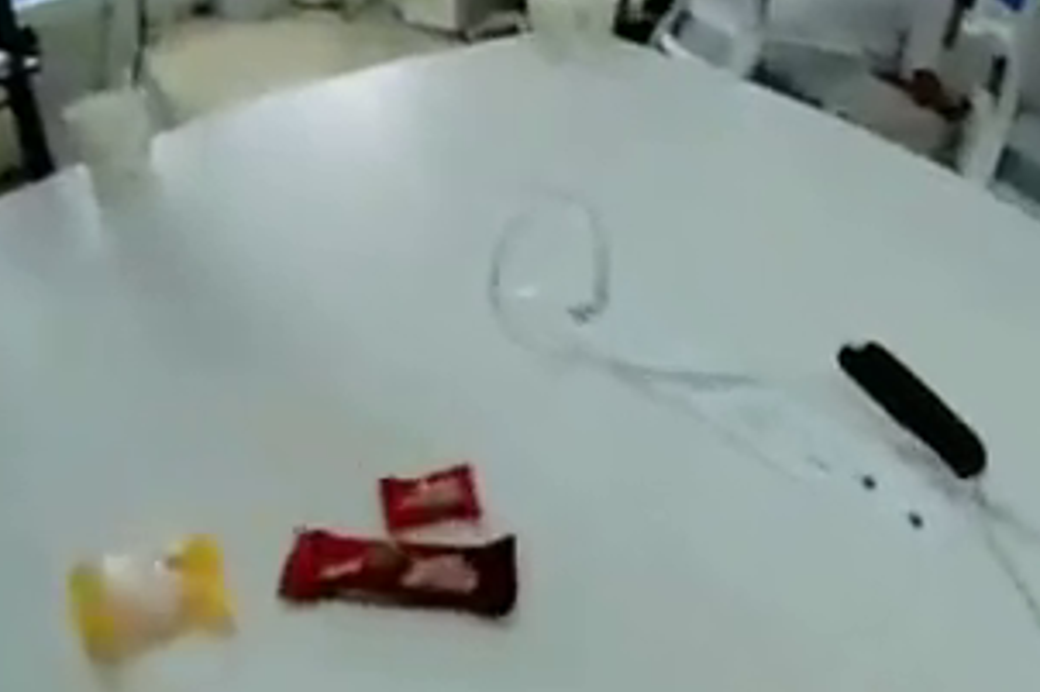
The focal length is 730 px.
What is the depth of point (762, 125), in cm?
71.8
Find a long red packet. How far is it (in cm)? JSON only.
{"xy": [397, 569], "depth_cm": 29.0}
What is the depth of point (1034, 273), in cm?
51.3
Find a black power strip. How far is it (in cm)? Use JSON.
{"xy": [910, 411], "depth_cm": 35.4}
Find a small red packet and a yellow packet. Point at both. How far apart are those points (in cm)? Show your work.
Small red packet: pixel (428, 494), depth ~ 32.1 cm
Yellow packet: pixel (153, 593), depth ~ 27.6 cm
Offset across the image ~ 11.8 cm
Depth offset = 32.1 - 27.6 = 4.5 cm
Total distance = sqrt(offset across the image**2 + depth offset**2) = sqrt(11.8**2 + 4.5**2) = 12.6 cm
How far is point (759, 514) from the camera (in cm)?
32.3
